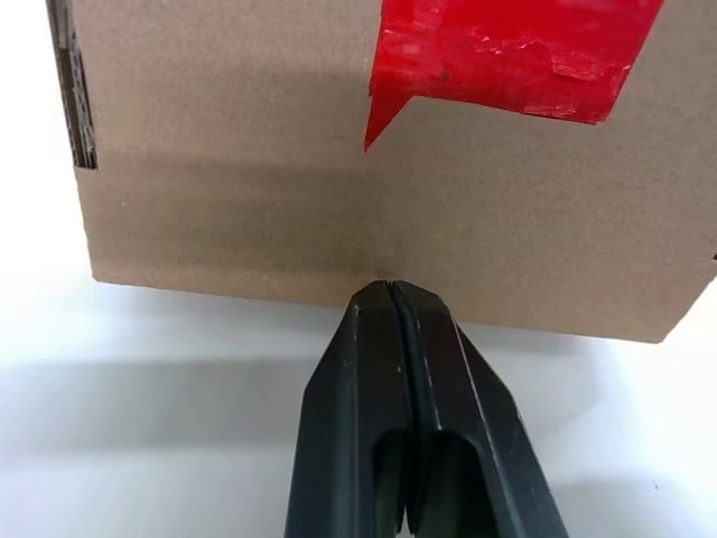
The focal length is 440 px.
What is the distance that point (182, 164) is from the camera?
0.082 metres

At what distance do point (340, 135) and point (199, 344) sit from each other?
5.6 cm

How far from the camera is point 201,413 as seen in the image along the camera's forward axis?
9.3 centimetres

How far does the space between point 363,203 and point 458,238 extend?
0.071 feet

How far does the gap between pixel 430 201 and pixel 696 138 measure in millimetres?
51

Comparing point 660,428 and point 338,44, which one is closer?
point 338,44

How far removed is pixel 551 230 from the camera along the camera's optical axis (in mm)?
91

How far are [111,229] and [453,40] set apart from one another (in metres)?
0.073

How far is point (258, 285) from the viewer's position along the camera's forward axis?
0.096 meters

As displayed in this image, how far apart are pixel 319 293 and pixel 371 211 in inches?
0.87

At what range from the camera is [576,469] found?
99mm

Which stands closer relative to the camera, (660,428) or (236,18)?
(236,18)

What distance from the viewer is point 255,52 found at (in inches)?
2.89

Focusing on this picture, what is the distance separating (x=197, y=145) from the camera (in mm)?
81

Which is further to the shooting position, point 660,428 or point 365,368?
point 660,428

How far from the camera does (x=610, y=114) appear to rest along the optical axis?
0.261 ft

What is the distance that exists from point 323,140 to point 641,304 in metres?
0.081

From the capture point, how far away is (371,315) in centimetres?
7.7

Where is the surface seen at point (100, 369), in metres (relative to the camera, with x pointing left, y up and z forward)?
(0.057, -0.022, 0.096)

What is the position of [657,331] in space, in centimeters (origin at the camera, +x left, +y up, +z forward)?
(-7.3, -1.5, 10.6)

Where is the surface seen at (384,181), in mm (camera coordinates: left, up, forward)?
(-5, 17, 85)
